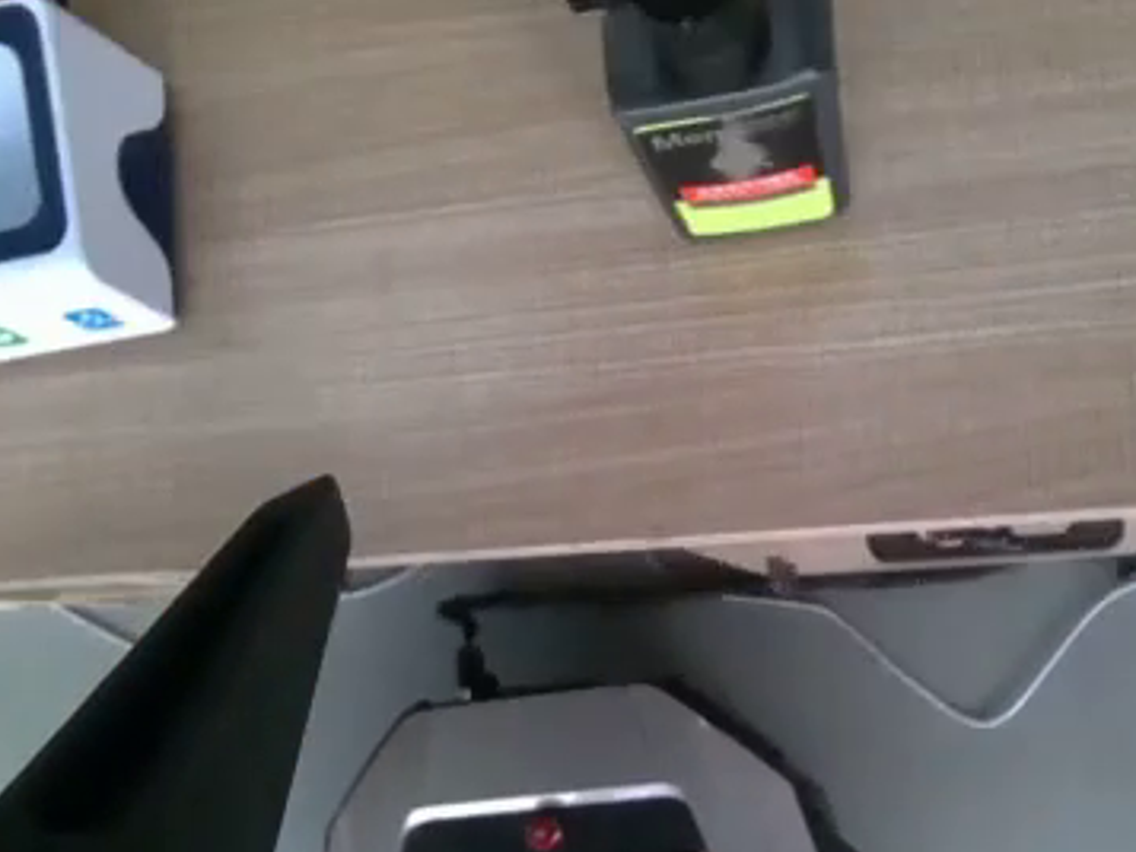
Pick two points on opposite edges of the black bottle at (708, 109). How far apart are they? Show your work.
Physical size ≈ 6.5 cm
Endpoints: (616, 117), (838, 98)
Size in the image = √((838 - 616)² + (117 - 98)²) = 223 px
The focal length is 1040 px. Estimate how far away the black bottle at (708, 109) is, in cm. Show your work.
Distance = focal length · physical size / size in the image = 1040 · 6.5 / 223 = 30.3 cm
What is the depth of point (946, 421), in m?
0.371
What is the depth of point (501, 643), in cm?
109.8
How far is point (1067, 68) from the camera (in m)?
0.374
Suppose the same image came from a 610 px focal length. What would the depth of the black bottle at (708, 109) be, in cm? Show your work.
Distance = focal length · physical size / size in the image = 610 · 6.5 / 223 = 17.8 cm
